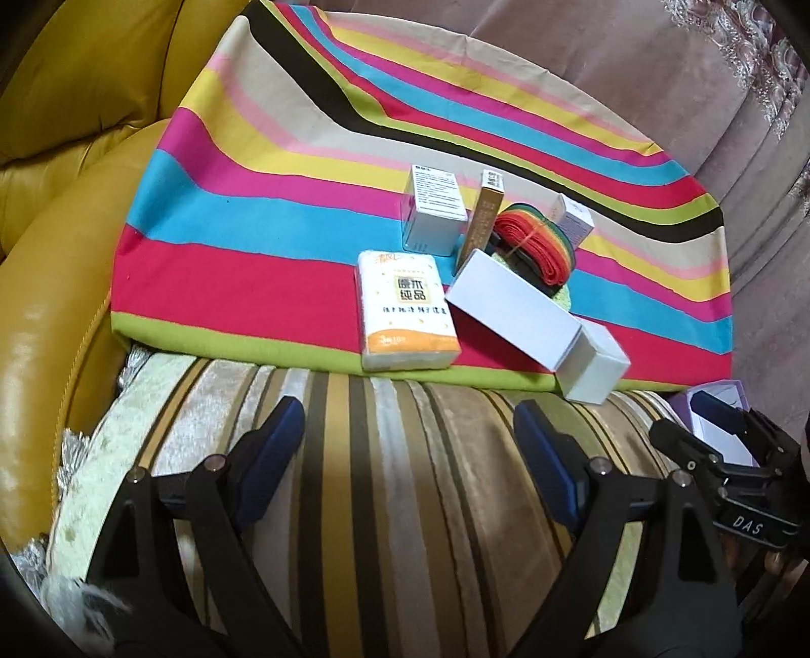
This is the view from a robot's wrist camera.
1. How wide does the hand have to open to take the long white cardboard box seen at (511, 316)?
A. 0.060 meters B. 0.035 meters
B
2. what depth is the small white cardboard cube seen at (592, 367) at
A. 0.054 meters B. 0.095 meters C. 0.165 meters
C
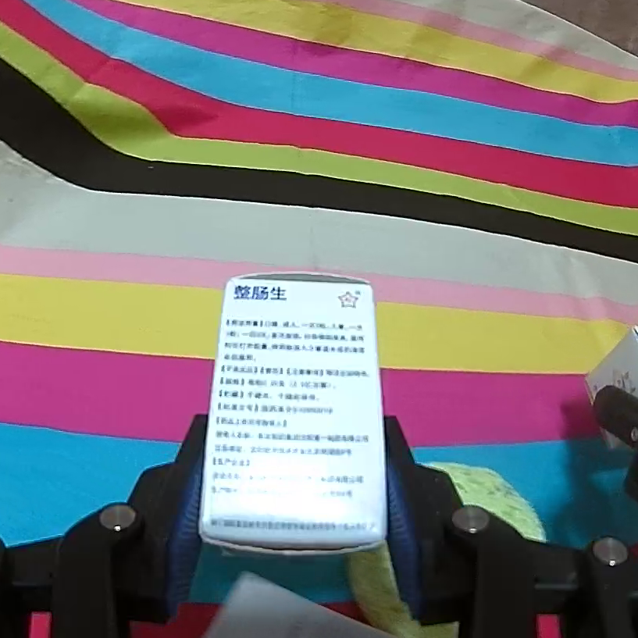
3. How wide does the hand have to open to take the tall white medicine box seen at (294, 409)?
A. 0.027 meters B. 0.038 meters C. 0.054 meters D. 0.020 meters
B
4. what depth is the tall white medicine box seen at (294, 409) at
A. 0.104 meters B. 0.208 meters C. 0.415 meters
A
